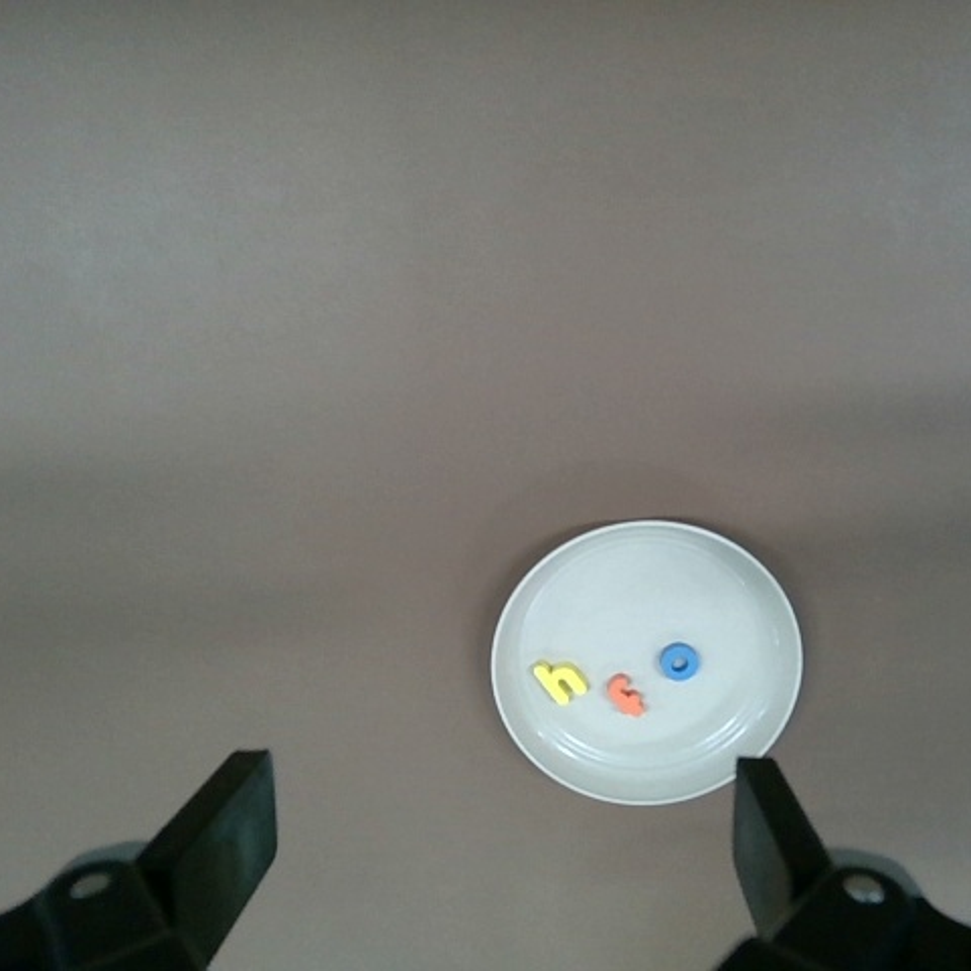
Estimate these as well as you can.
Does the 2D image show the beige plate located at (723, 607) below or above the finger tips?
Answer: above
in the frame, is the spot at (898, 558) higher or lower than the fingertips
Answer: higher
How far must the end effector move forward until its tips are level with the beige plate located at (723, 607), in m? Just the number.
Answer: 0.338
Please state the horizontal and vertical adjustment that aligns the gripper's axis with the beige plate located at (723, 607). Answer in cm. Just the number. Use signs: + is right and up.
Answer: (11.7, -5.7)
